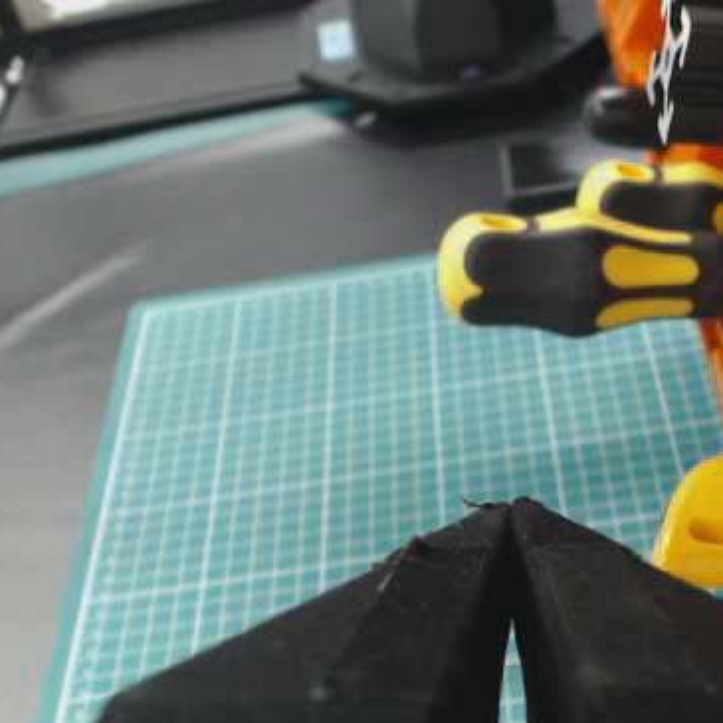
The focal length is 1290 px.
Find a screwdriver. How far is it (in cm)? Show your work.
Position in the image: (571, 272)
Opposite edges: (609, 328), (622, 222)
Size in the image = sqrt((622 - 609)^2 + (328 - 222)^2) = 107 px
True size ≈ 2.6 cm
Depth = focal length * true size / size in the image = 1290 * 2.6 / 107 = 31.3 cm
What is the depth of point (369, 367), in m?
0.59
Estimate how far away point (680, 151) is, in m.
0.37
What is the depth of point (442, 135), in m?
0.72
